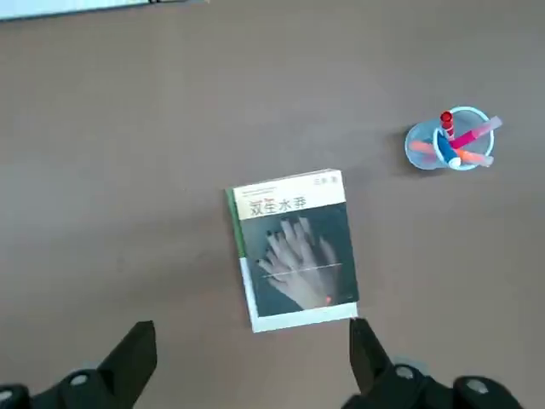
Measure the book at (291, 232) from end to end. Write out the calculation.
Actual span ≈ 24.3 cm
Endpoints: (283, 178), (307, 324)
Apparent span = √((307 - 283)² + (324 - 178)²) = 148 px
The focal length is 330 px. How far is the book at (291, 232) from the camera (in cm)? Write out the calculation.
Distance from the camera = focal length · actual span / apparent span = 330 · 24.3 / 148 = 54.2 cm
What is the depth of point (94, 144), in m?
0.540
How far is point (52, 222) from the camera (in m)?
0.546
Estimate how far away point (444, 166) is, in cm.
50.8
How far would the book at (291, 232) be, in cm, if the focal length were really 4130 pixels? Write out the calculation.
Distance from the camera = focal length · actual span / apparent span = 4130 · 24.3 / 148 = 678.1 cm
